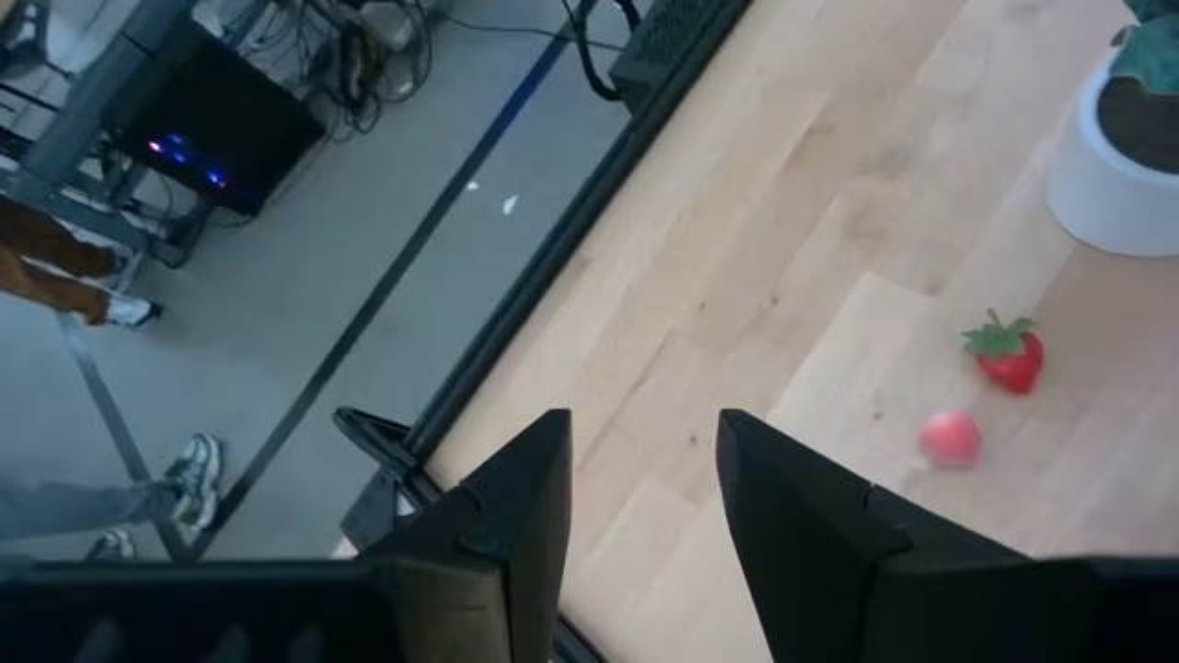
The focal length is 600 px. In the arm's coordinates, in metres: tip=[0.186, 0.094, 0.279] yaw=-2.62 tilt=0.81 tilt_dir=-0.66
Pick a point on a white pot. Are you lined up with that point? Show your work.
White pot: pixel (1111, 196)
Spot straight below the gripper: (795, 534)
Error right in the image ≈ 0.185 m
Error up in the image ≈ 0.160 m
Image right, in the arm's axes = (cos(yaw), sin(yaw)) = (cos(-2.62), sin(-2.62)) = (-0.867, -0.498)
Image up, in the arm's axes = (-sin(yaw), cos(yaw)) = (0.498, -0.867)
Move = error right × image right + error up × image up = 0.185 × (-0.867, -0.498) + 0.160 × (0.498, -0.867) = (-0.081, -0.231) m
Target = tip + move = (0.186, 0.094) + (-0.081, -0.231) = (0.105, -0.137) m
Length of the move = √((-0.081)² + (-0.231)²) = 0.245 m
Lined up (within 0.02 m)? 0.245 ≥ 0.02, so no
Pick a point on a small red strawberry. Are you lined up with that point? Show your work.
Small red strawberry: pixel (1004, 347)
Spot straight below the gripper: (795, 534)
Error right in the image ≈ 0.126 m
Error up in the image ≈ 0.093 m
Image right, in the arm's axes = (cos(yaw), sin(yaw)) = (cos(-2.62), sin(-2.62)) = (-0.867, -0.498)
Image up, in the arm's axes = (-sin(yaw), cos(yaw)) = (0.498, -0.867)
Move = error right × image right + error up × image up = 0.126 × (-0.867, -0.498) + 0.093 × (0.498, -0.867) = (-0.063, -0.143) m
Target = tip + move = (0.186, 0.094) + (-0.063, -0.143) = (0.123, -0.049) m
Length of the move = √((-0.063)² + (-0.143)²) = 0.156 m
Lined up (within 0.02 m)? 0.156 ≥ 0.02, so no
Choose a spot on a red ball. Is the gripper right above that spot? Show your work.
Red ball: pixel (951, 435)
Spot straight below the gripper: (795, 534)
Error right in the image ≈ 0.091 m
Error up in the image ≈ 0.047 m
Image right, in the arm's axes = (cos(yaw), sin(yaw)) = (cos(-2.62), sin(-2.62)) = (-0.867, -0.498)
Image up, in the arm's axes = (-sin(yaw), cos(yaw)) = (0.498, -0.867)
Move = error right × image right + error up × image up = 0.091 × (-0.867, -0.498) + 0.047 × (0.498, -0.867) = (-0.055, -0.086) m
Target = tip + move = (0.186, 0.094) + (-0.055, -0.086) = (0.131, 0.008) m
Length of the move = √((-0.055)² + (-0.086)²) = 0.102 m
Lined up (within 0.02 m)? 0.102 ≥ 0.02, so no
